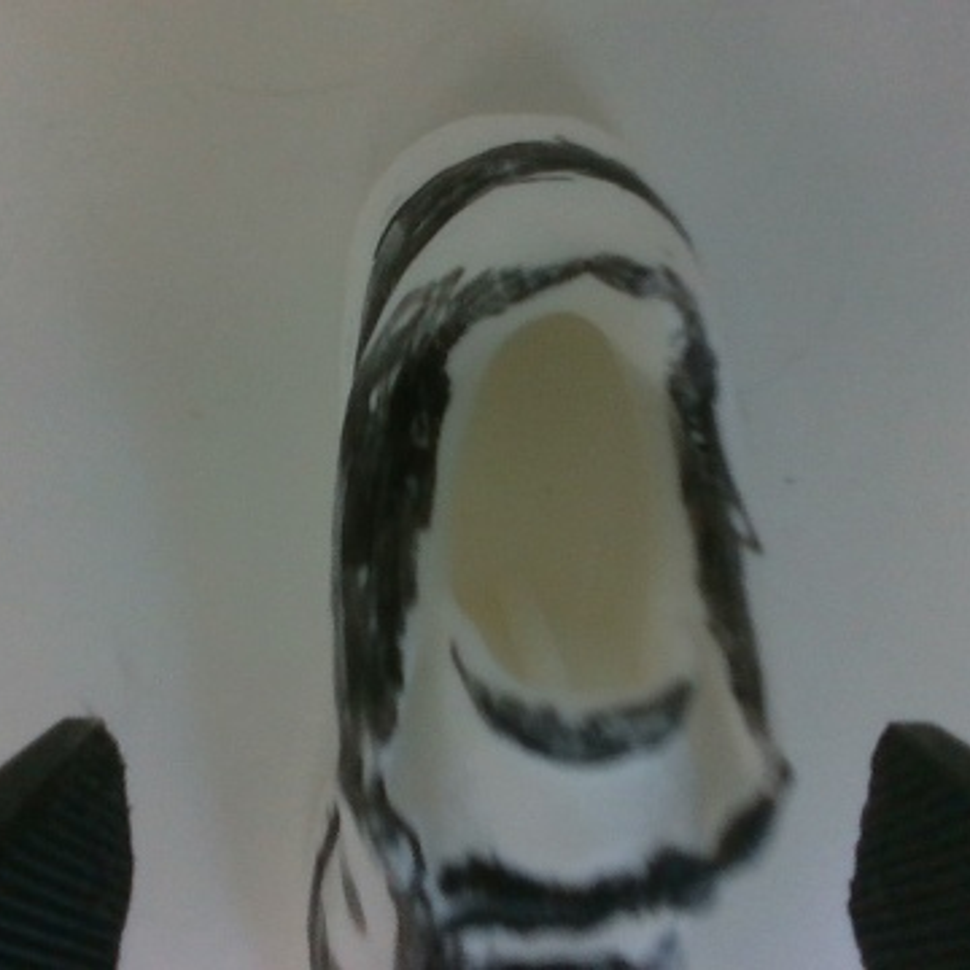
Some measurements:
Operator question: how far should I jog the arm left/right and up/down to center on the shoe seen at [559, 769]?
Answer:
0.7 centimetres to the right, then 0.6 centimetres up
